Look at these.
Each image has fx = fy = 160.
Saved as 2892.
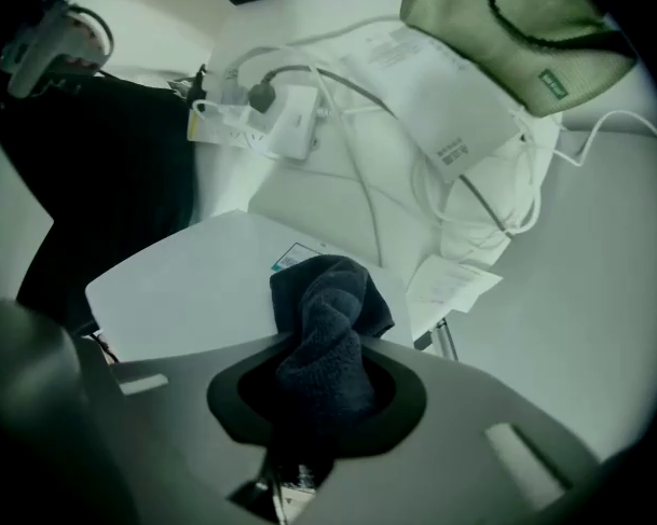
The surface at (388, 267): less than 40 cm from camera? yes
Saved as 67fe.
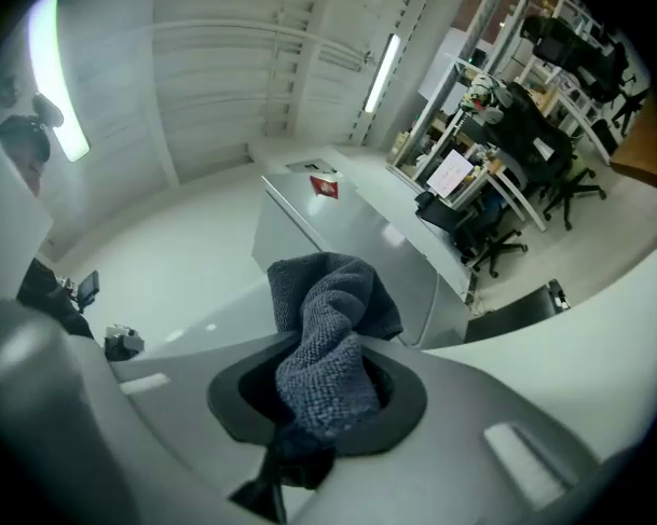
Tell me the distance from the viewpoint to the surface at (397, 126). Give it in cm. 235.3 cm
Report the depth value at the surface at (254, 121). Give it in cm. 129.0 cm
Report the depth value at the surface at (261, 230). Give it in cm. 72.7 cm
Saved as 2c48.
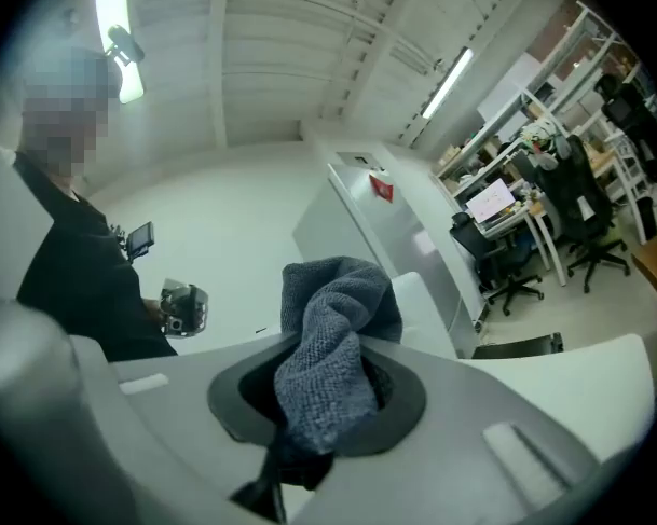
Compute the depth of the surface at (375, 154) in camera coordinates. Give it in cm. 148.4 cm
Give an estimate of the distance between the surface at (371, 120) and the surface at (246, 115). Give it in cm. 167.0 cm
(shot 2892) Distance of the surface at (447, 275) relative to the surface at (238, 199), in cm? 40.3 cm
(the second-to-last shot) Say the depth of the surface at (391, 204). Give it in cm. 163.4 cm
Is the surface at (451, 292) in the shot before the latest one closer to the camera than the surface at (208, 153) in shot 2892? no
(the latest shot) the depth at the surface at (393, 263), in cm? 50.3 cm
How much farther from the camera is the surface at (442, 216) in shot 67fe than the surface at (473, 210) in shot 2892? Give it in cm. 123.6 cm
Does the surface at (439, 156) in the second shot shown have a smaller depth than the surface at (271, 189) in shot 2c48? no
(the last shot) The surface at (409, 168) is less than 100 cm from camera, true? no
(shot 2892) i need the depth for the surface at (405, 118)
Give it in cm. 15.1 cm
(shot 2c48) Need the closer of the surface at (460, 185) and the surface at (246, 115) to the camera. the surface at (246, 115)
